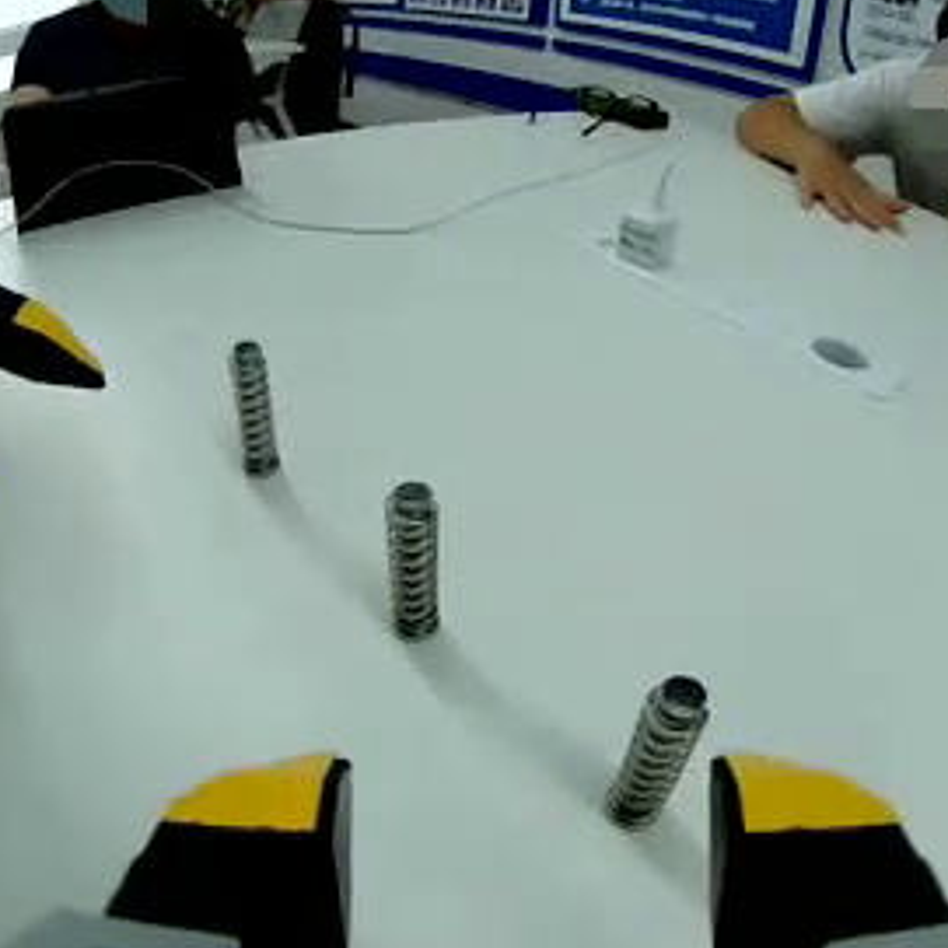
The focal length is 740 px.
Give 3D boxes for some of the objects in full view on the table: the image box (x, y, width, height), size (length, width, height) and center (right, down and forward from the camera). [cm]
metal spring: [605, 675, 105, 154], [1.4, 0.9, 5.8], [4.3, 7.5, 17.3] cm
metal spring: [388, 483, 53, 157], [1.4, 0.9, 5.7], [-1.8, 3.0, 22.7] cm

